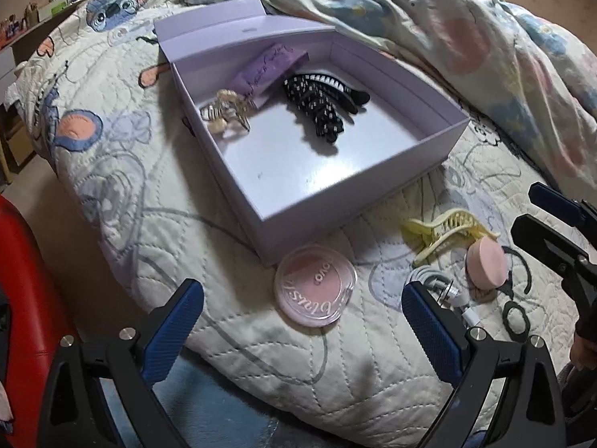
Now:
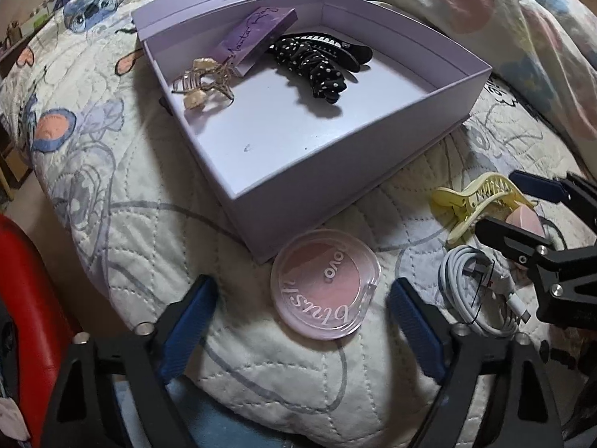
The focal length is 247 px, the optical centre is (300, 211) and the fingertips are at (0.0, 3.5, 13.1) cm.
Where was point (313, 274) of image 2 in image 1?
[306, 277]
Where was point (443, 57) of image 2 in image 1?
[431, 106]
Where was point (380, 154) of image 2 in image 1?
[364, 193]
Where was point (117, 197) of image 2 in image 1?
[150, 203]
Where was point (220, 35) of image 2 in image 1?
[240, 66]
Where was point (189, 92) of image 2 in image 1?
[213, 120]
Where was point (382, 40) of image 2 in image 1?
[380, 83]
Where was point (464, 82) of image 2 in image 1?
[445, 133]
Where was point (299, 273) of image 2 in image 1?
[296, 276]
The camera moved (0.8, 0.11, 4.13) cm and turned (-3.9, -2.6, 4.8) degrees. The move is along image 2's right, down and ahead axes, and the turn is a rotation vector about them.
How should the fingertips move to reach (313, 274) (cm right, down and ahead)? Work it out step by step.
Match in image 1: (306, 277)
Lens distortion: too large to triangulate
Estimated depth ≈ 11.3 cm
Right of the camera = (x - centre x) * depth / focal length = (313 - 300) * 11.3 / 247 = 0.6 cm
Down from the camera = (y - centre y) * depth / focal length = (274 - 211) * 11.3 / 247 = 2.9 cm
Offset = (right, down, depth) - fingertips = (0.6, 2.9, 11.3) - (0.0, 3.5, 13.1) = (0.6, -0.6, -1.8) cm
Would closing now pinch that exact spot? yes
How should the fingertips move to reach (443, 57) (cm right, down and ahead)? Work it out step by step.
Match in image 1: (431, 106)
Lens distortion: too large to triangulate
Estimated depth ≈ 16.5 cm
Right of the camera ≈ 13.0 cm
Down from the camera ≈ -14.0 cm
Offset = (right, down, depth) - fingertips = (13.0, -14.0, 16.5) - (0.0, 3.5, 13.1) = (13.0, -17.5, 3.4) cm
Would closing now pinch that exact spot? no
